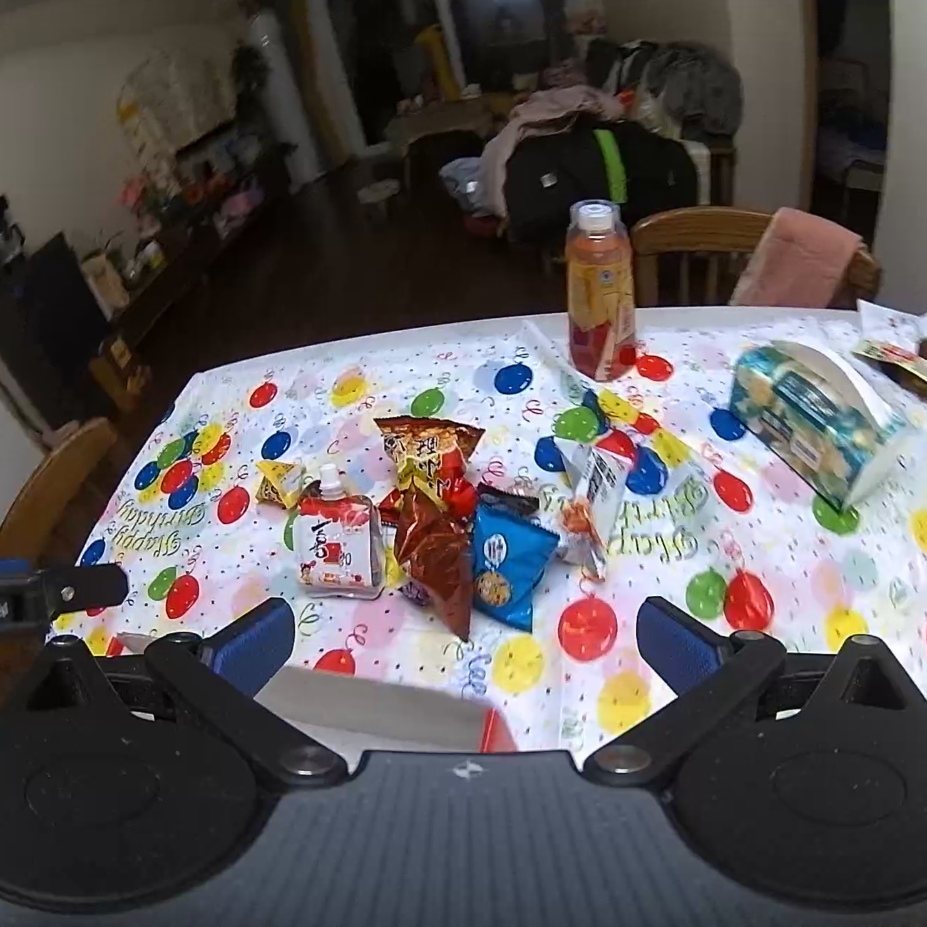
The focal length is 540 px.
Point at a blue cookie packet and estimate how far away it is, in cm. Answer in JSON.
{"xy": [513, 552], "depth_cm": 36.9}
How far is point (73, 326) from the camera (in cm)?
185.1
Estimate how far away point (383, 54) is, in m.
3.577
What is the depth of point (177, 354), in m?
2.359
